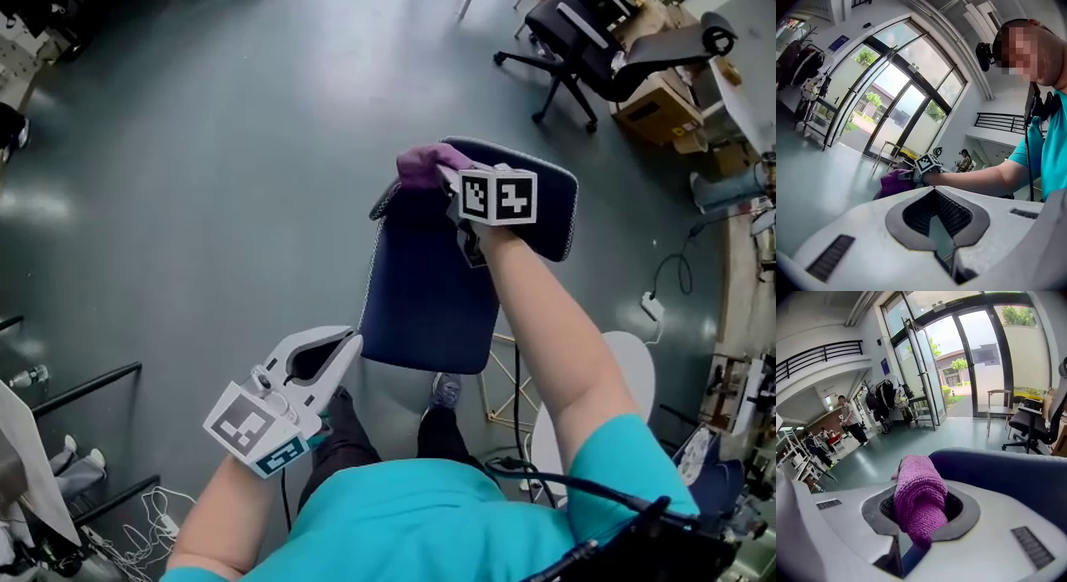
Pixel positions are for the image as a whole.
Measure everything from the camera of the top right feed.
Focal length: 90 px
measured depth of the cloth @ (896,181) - 1.2 ft
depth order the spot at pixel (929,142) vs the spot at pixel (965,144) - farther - the spot at pixel (965,144)
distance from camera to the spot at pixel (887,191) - 1.2 ft
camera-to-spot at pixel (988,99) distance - 10.3 ft
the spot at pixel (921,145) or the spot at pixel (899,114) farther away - the spot at pixel (921,145)
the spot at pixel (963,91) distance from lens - 9.6 ft
